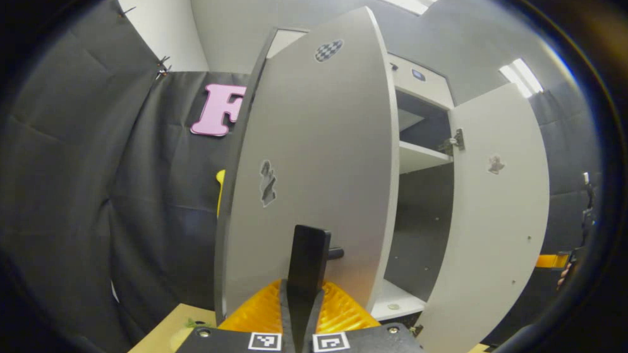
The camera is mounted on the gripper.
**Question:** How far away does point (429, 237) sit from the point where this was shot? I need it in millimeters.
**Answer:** around 462 millimeters

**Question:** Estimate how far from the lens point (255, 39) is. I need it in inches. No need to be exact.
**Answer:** around 66 inches

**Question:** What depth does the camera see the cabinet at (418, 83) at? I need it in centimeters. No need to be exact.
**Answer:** around 37 centimeters

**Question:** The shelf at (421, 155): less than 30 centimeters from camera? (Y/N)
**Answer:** N

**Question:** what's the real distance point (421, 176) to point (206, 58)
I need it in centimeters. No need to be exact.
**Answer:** around 277 centimeters

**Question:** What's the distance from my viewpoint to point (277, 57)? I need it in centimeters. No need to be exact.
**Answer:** around 29 centimeters

